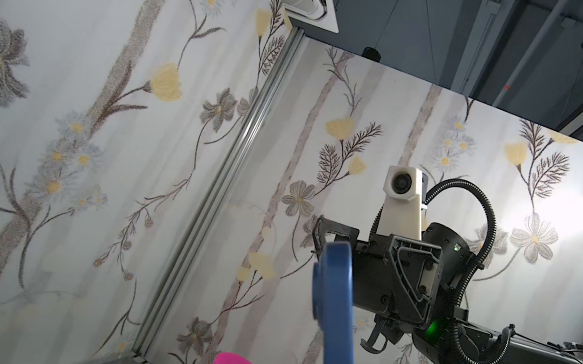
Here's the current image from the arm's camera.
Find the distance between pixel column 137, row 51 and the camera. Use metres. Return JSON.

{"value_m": 0.636}

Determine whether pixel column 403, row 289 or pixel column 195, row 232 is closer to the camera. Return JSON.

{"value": "pixel column 403, row 289"}

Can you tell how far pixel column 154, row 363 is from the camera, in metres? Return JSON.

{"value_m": 0.867}

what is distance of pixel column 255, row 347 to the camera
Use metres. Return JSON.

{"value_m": 0.801}

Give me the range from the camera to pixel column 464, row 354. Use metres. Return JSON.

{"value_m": 0.298}

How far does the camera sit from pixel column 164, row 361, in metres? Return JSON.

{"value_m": 0.861}

